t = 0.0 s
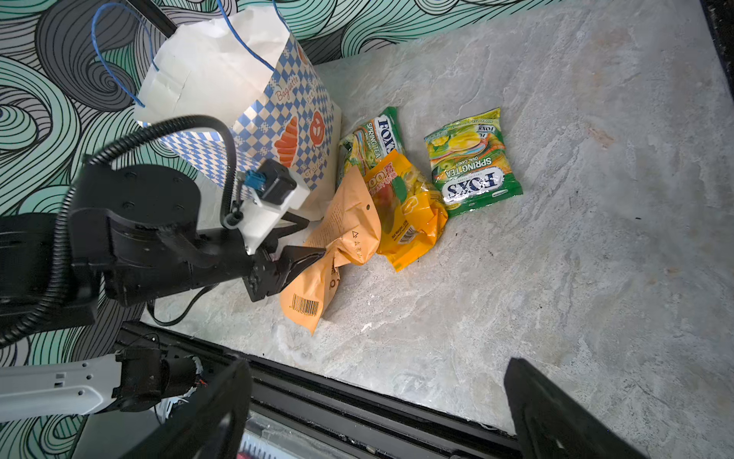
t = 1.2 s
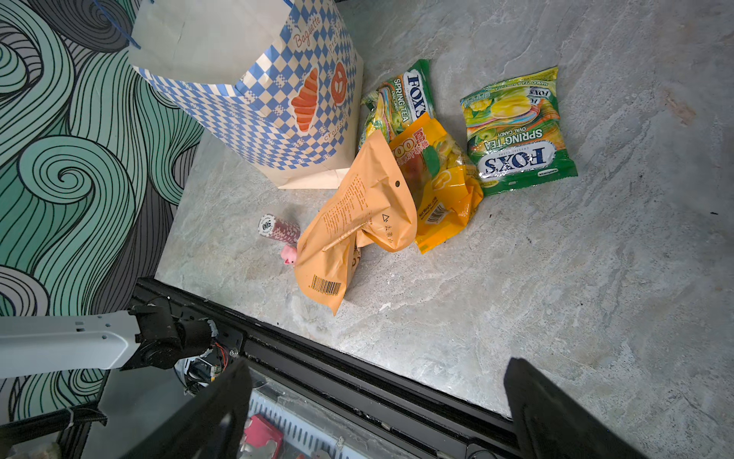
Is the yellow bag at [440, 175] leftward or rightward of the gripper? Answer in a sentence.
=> Relative to my fingers, the yellow bag at [440, 175] is on my right.
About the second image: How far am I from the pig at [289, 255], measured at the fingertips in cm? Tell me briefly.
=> The pig at [289, 255] lies roughly 41.7 centimeters from the fingertips.
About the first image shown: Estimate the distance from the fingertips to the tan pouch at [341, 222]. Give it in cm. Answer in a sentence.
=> Distance from the claw tips to the tan pouch at [341, 222] is estimated at 32.6 centimeters.
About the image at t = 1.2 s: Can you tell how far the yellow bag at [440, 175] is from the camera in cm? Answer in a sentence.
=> The yellow bag at [440, 175] has a depth from the camera of 36.6 centimeters.
